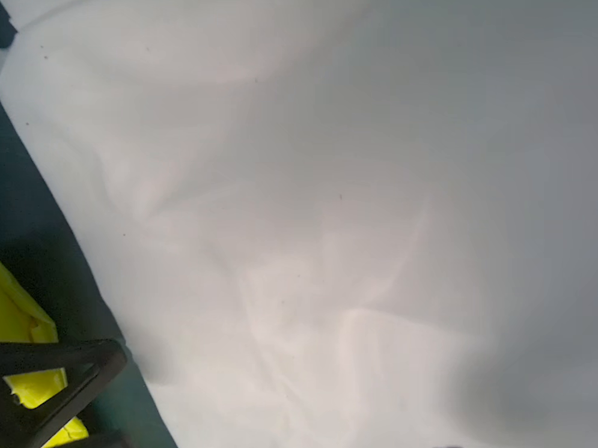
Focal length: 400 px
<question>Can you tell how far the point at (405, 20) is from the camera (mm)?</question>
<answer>I'd say 113 mm.</answer>
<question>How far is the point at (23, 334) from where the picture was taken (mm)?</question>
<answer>Looks like 213 mm.</answer>
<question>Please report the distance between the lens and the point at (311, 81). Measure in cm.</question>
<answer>It's roughly 12.1 cm from the lens.</answer>
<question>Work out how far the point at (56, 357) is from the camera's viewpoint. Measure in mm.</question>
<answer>Somewhere near 164 mm.</answer>
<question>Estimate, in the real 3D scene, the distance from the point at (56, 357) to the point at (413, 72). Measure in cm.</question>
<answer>Estimated: 17.1 cm.</answer>
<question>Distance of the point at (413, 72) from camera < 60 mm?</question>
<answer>No.</answer>
